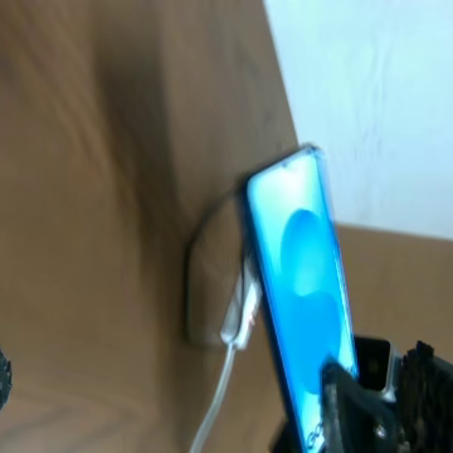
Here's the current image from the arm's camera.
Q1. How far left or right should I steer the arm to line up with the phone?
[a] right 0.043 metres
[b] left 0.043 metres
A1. a

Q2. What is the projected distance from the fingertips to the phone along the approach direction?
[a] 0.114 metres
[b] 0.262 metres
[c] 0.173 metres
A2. a

